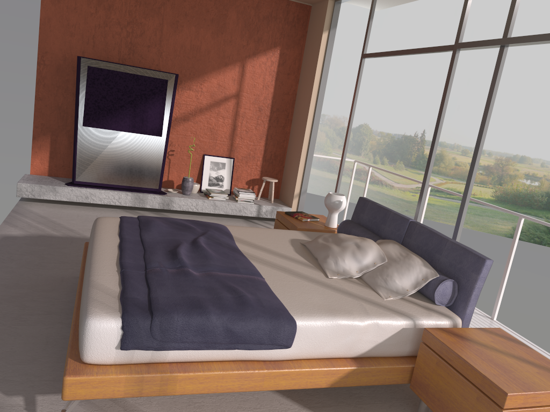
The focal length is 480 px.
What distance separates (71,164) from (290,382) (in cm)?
495

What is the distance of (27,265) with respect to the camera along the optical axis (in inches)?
159

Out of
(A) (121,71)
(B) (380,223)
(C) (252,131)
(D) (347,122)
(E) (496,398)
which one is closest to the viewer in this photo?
(E) (496,398)

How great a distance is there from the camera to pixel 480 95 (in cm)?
2110

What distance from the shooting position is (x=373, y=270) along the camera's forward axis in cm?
334

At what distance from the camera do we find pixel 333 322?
263 cm

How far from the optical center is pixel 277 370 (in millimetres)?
2513

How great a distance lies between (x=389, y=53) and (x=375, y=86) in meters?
18.4

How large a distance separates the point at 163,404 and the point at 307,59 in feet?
17.8

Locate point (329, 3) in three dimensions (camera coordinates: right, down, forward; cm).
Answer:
(73, -270, 634)

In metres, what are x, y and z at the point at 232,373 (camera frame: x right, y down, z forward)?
(-0.22, 0.86, 2.43)

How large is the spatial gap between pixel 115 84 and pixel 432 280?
15.0 feet

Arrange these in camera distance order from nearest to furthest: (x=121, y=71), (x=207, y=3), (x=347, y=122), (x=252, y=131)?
(x=121, y=71)
(x=207, y=3)
(x=252, y=131)
(x=347, y=122)

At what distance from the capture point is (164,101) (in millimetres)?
6136

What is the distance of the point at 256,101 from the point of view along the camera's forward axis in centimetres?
694

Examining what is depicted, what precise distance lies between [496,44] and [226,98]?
3.97 meters

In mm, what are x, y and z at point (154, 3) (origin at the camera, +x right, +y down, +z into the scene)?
(-1563, -2640, 6201)

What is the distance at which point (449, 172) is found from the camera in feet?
72.1

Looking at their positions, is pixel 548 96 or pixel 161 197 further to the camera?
pixel 548 96

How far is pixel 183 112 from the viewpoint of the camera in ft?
21.8

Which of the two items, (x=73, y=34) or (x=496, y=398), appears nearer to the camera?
(x=496, y=398)

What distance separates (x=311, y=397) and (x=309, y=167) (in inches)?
170

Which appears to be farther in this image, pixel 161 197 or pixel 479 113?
pixel 479 113
